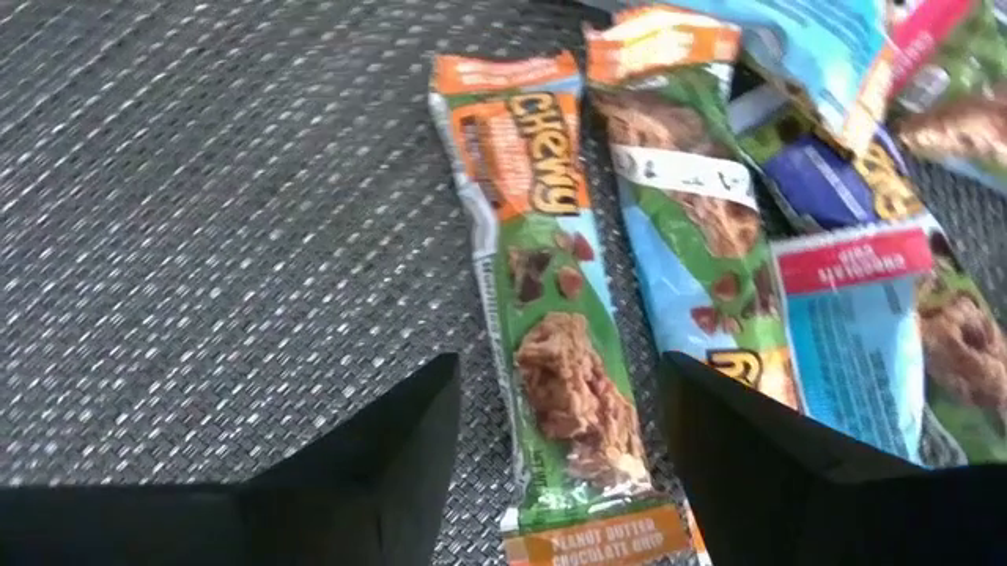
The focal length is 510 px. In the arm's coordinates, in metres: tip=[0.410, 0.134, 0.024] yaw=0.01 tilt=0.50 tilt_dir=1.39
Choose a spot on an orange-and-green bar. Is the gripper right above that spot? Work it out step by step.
Orange-and-green bar: pixel (549, 340)
Where the gripper would land: (551, 369)
Offset right in the picture ≈ 0.000 m
Offset up in the picture ≈ 0.006 m
Picture right, in the arm's axes = (cos(yaw), sin(yaw)) = (cos(0.01), sin(0.01)) = (1.000, 0.010)
Picture up, in the arm's axes = (-sin(yaw), cos(yaw)) = (-0.010, 1.000)
Move = offset right × picture right + offset up × picture up = 0.000 × (1.000, 0.010) + 0.006 × (-0.010, 1.000) = (0.000, 0.006) m
New position = tip + move = (0.410, 0.134) + (0.000, 0.006) = (0.410, 0.140) m
Length of the move = √(0.000² + 0.006²) = 0.006 m
Lined up (within 0.02 m)? 0.006 < 0.02, so yes
